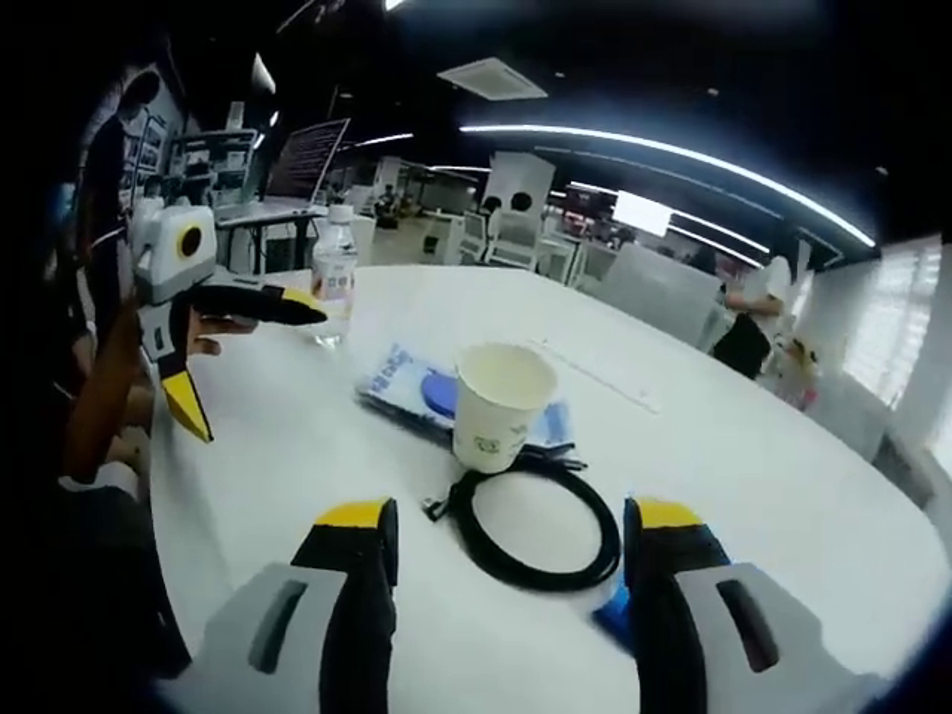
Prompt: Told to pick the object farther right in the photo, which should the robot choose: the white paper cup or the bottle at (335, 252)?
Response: the white paper cup

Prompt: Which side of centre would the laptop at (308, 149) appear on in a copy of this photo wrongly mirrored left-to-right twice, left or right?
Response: left

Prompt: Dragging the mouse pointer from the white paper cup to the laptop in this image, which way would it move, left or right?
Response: left

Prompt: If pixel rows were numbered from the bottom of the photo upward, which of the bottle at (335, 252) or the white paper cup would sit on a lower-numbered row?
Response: the white paper cup

